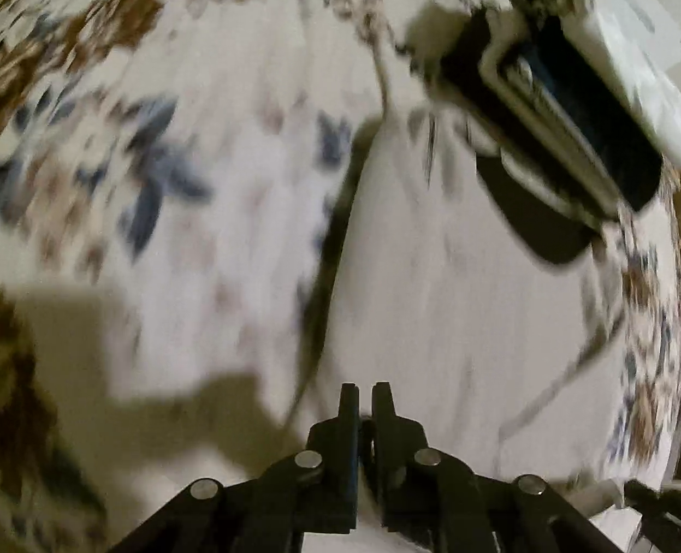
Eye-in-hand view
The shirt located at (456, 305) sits 23.5 cm from the camera.
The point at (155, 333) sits 16.6 cm from the camera.
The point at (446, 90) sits 30.6 cm from the camera.
